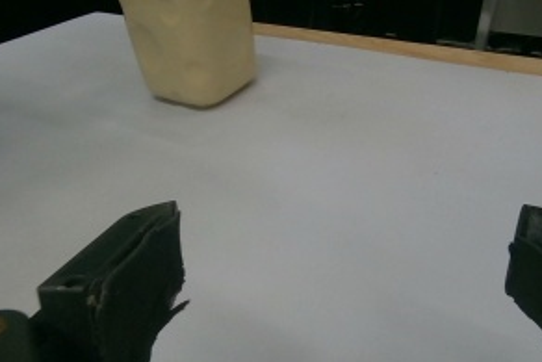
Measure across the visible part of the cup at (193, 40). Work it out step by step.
Actual span ≈ 10.0 cm
Endpoints: (132, 48), (252, 34)
Apparent span = sqrt((252 - 132)^2 + (48 - 34)^2) = 121 px
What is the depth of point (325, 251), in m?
0.215
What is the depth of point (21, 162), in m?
0.301
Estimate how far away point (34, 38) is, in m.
0.544
